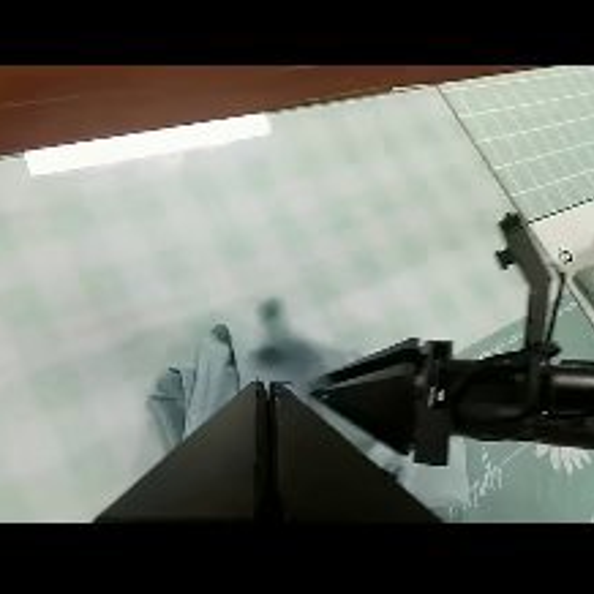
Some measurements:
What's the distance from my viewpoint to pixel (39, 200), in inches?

24.3 in.

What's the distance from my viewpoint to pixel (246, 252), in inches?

27.7 in.

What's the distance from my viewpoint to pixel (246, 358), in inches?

25.4 in.

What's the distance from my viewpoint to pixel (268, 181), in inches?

30.0 in.

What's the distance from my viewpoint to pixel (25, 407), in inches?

20.9 in.

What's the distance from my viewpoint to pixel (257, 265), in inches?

27.6 in.

